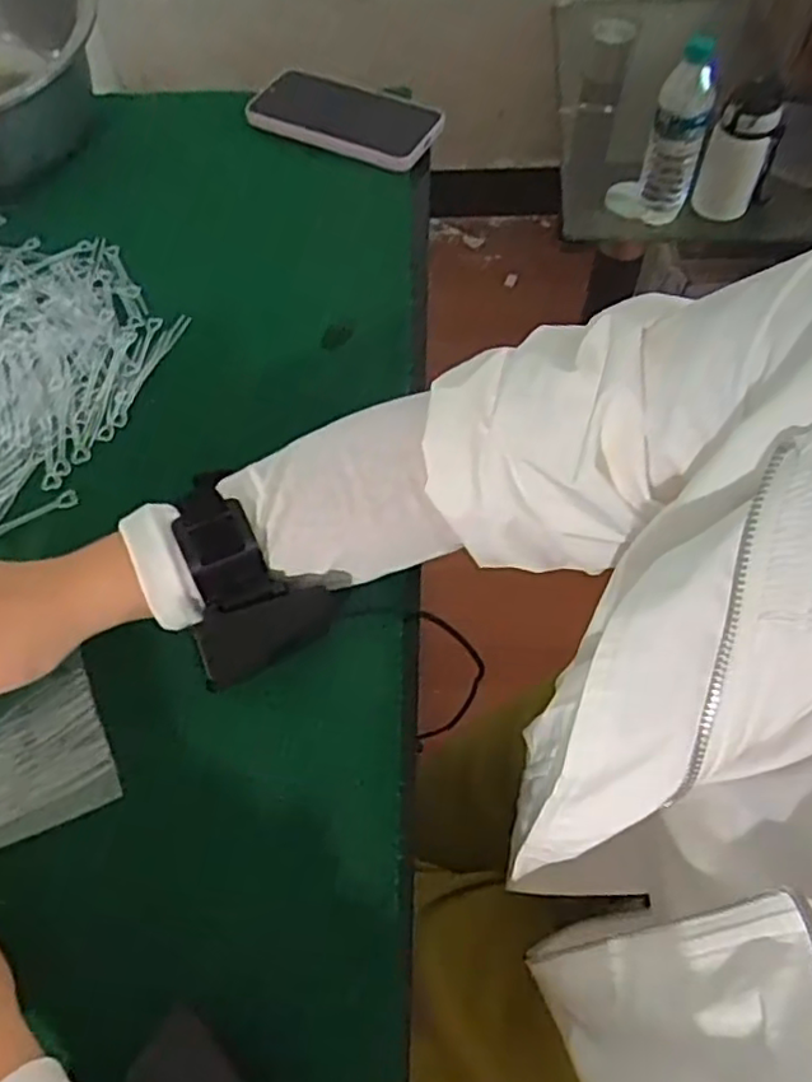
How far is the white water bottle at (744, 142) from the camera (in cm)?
102.9
